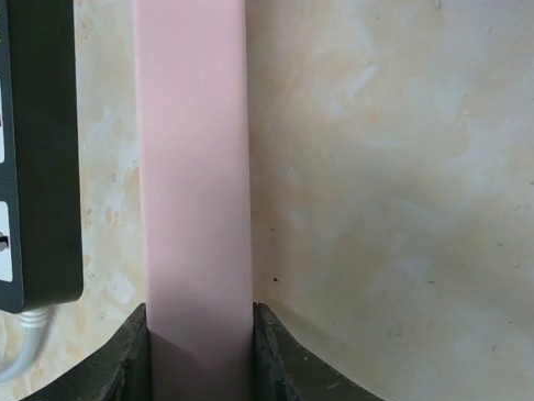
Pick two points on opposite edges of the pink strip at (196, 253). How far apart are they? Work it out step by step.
Actual span ≈ 2.7 cm
Edges: (146, 255), (249, 252)
Span in pixels = √((249 − 146)² + (255 − 252)²) = 103 px
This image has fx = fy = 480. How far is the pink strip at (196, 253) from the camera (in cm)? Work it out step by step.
Distance from the camera = focal length × actual span / span in pixels = 480 × 2.7 / 103 = 12.6 cm
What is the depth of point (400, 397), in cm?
13.8
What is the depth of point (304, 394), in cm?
8.0
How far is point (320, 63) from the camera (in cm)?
13.9
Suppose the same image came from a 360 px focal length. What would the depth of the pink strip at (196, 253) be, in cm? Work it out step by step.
Distance from the camera = focal length × actual span / span in pixels = 360 × 2.7 / 103 = 9.4 cm
